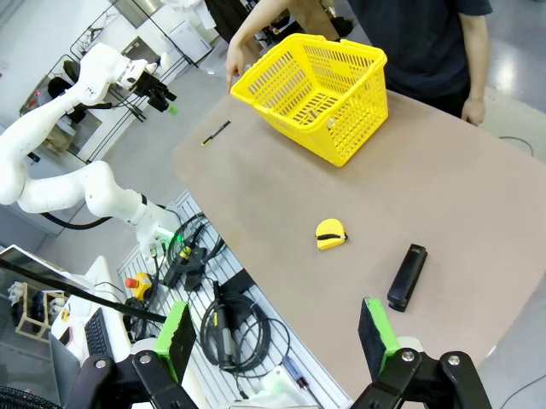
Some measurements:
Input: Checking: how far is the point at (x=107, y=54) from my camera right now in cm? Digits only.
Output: 70.4
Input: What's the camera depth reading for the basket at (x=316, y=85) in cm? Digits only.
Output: 87.3
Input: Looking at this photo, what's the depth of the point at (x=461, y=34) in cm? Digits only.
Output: 63.5
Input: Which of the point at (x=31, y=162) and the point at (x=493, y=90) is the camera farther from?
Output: point at (x=31, y=162)
